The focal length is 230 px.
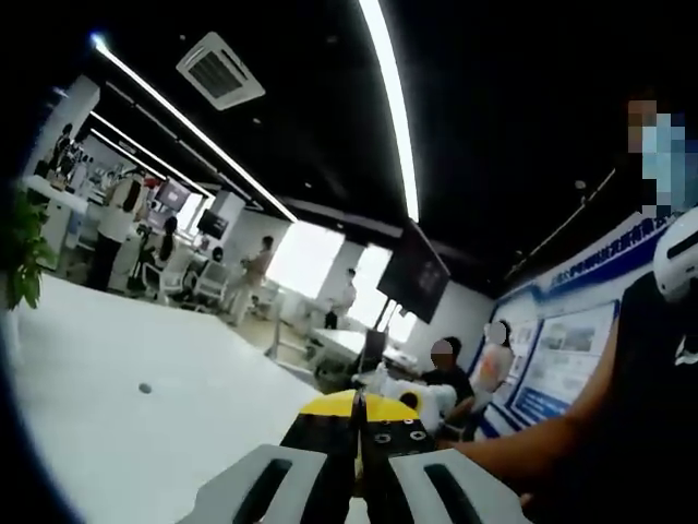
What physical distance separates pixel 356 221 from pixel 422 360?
3.07 metres

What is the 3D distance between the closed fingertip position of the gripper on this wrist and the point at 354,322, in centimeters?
464.0

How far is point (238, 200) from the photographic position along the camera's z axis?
5414mm

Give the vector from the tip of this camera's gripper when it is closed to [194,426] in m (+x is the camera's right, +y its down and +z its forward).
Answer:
(-0.374, 0.267, 0.224)

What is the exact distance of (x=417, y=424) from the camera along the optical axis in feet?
0.24

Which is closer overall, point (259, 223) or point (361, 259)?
point (361, 259)

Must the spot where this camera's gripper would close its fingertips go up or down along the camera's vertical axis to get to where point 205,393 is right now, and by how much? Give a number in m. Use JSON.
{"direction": "down", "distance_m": 0.253}

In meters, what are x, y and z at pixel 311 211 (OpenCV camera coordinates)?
(-1.050, -1.581, 4.644)

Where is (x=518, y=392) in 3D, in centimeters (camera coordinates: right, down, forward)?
(162.5, 109.6, 178.9)

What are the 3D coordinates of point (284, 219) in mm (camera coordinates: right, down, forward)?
(-1983, -1702, 5572)

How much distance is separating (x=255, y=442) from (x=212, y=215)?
3.54 metres

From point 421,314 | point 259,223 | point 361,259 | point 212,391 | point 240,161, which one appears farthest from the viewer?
point 259,223

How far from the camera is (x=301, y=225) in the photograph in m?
5.48

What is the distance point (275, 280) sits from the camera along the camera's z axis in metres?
5.18

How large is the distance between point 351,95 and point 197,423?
93.27 inches

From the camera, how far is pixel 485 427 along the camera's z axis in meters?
1.99

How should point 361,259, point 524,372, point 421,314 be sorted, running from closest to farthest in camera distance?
point 421,314 < point 524,372 < point 361,259

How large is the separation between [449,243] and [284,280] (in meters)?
3.64

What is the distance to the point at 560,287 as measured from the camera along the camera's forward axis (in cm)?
183.1

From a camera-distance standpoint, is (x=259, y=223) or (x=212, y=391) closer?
(x=212, y=391)

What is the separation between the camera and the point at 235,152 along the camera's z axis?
3.09 metres

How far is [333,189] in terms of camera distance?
3590mm

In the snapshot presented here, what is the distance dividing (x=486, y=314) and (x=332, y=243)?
3815mm

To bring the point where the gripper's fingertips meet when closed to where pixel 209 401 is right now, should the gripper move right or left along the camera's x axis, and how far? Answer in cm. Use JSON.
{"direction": "left", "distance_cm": 40.9}

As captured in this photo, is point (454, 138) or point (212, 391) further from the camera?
point (454, 138)

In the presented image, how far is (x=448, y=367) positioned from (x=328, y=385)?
4.516ft

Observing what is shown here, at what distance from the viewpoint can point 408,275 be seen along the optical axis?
3.466 feet
